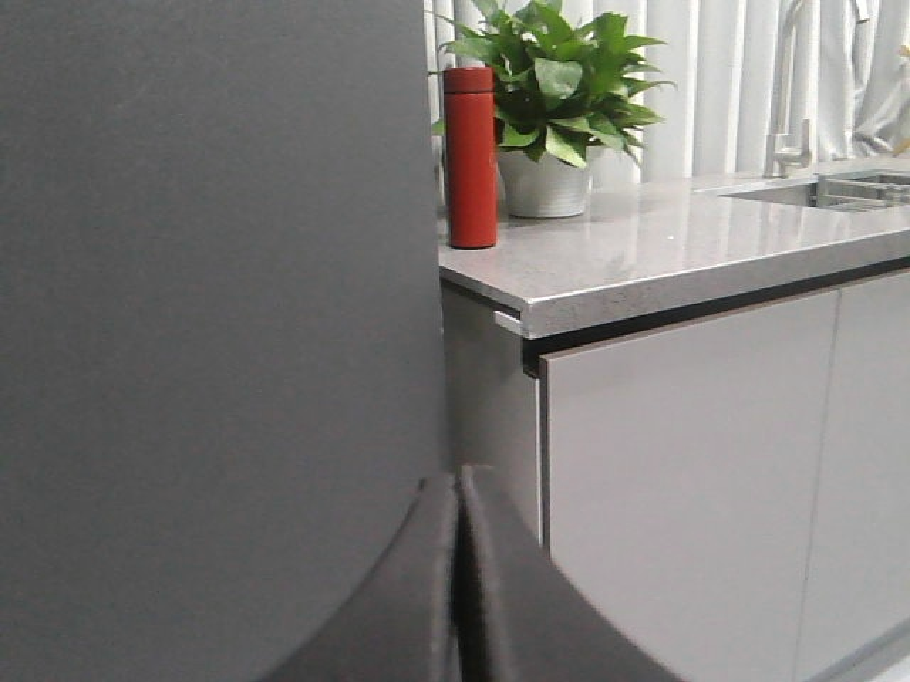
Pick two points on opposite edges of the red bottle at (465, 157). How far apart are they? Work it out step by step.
Actual size ≈ 6.5 cm
Endpoints: (447, 158), (495, 156)
Size in the image = sqrt((495 - 447)^2 + (158 - 156)^2) = 48 px
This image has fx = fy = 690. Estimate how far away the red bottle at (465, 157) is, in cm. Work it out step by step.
Distance = focal length * actual size / size in the image = 690 * 6.5 / 48 = 93.4 cm
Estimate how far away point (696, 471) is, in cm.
91.3
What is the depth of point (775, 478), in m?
1.009
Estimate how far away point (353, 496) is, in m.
0.649
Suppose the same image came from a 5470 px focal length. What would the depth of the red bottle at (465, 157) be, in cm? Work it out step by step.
Distance = focal length * actual size / size in the image = 5470 * 6.5 / 48 = 740.7 cm
